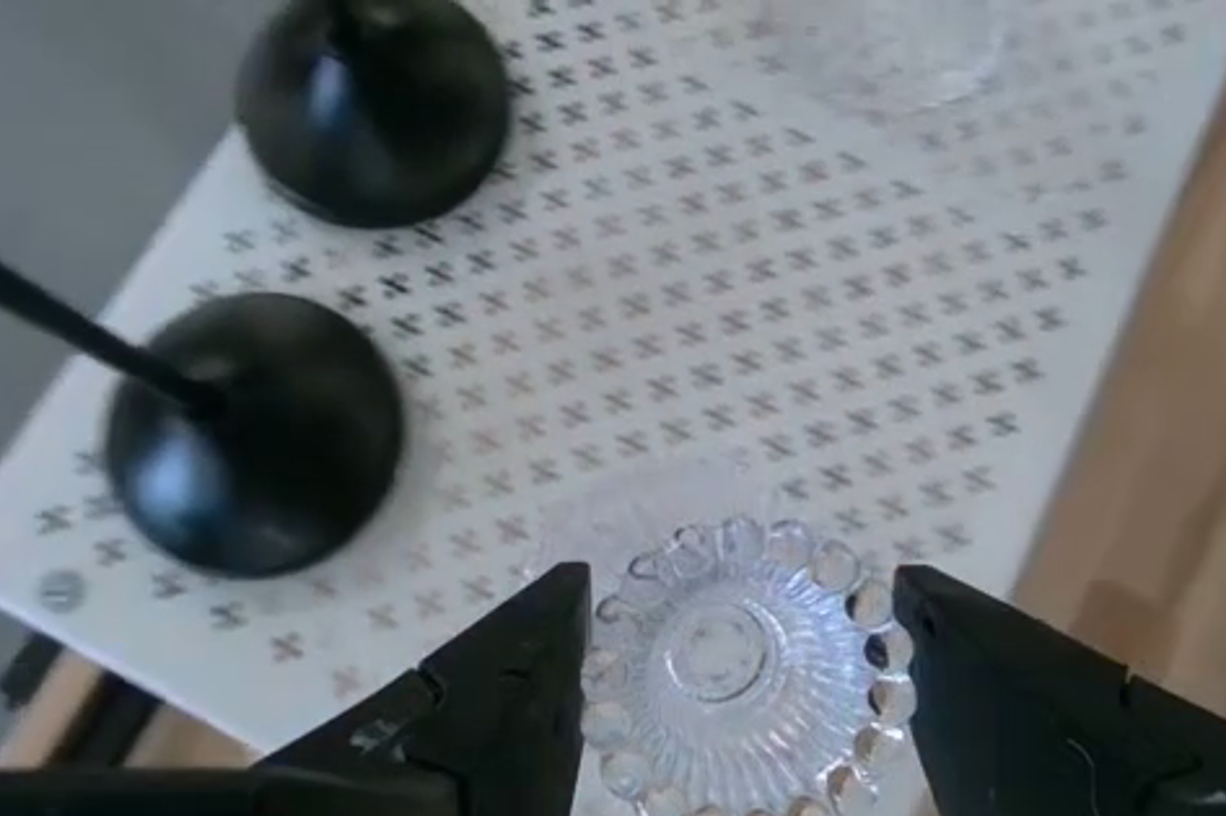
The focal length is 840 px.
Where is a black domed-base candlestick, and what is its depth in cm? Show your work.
Location: (371, 81)
Edge pixels: (237, 113), (506, 113)
Span in the image = 506 − 237 = 269 px
True span ≈ 6.3 cm
Depth = focal length × true span / span in the image = 840 × 6.3 / 269 = 19.7 cm
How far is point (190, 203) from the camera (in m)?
0.201
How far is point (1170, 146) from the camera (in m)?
0.226
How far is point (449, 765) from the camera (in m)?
0.061
